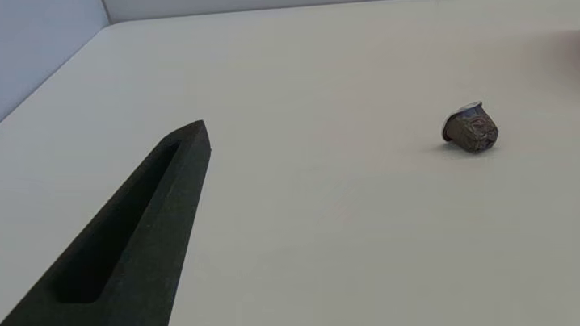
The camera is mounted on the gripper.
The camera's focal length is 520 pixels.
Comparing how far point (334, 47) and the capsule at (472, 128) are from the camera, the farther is point (334, 47).
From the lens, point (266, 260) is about 0.291 meters away.
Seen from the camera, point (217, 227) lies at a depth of 0.321 meters.
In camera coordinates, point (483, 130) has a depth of 0.330 meters.
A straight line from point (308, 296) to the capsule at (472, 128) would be 0.157 meters long.
